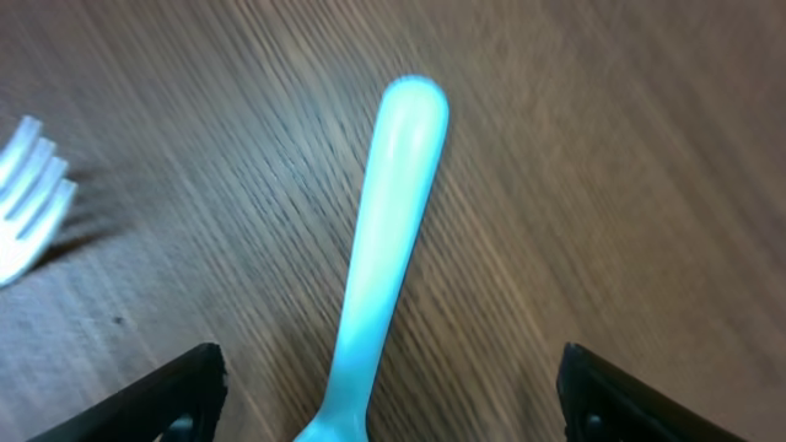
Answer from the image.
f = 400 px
<question>Where does the white fork located at (37, 192) sit, left or right, with respect to the gripper?</question>
<answer>left</answer>
<question>image from the wrist: is it up or down to get on the white fork located at (37, 192)</question>
<answer>up</answer>
<question>Wrist camera view: which way, up or down, to aim the gripper at the blue utensil located at (410, 128)?</question>
<answer>up</answer>
